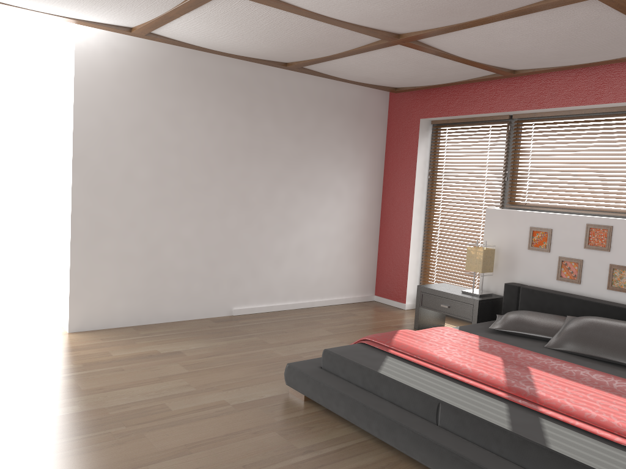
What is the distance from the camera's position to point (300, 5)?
3222 mm

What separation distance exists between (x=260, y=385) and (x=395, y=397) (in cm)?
103

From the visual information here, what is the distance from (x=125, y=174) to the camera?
14.9 feet

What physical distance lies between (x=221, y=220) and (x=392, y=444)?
9.78ft

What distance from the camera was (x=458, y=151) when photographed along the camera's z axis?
18.9ft

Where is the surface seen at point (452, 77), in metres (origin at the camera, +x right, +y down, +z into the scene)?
(1.25, -1.41, 4.84)

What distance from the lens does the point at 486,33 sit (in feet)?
11.4

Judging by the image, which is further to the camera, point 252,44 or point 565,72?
point 565,72

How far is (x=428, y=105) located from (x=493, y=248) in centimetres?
173

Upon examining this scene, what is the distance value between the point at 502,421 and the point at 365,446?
0.72 meters

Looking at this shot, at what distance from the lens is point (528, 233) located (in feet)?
15.6

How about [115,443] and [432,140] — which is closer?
[115,443]

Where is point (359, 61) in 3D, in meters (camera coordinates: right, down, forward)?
(0.38, -1.43, 4.46)

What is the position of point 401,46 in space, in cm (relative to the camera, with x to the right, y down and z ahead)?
(66, -140, 405)

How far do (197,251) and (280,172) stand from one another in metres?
1.17

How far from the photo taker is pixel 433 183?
236 inches

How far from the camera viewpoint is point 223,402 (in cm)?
321

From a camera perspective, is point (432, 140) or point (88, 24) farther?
point (432, 140)

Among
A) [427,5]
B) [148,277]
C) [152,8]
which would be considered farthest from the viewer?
[148,277]

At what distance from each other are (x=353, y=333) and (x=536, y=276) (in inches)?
65.6

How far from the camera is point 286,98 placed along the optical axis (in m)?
5.40

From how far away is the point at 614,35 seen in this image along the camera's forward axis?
3.34m

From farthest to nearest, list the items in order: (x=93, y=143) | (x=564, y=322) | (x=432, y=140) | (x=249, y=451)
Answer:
(x=432, y=140) > (x=93, y=143) > (x=564, y=322) > (x=249, y=451)
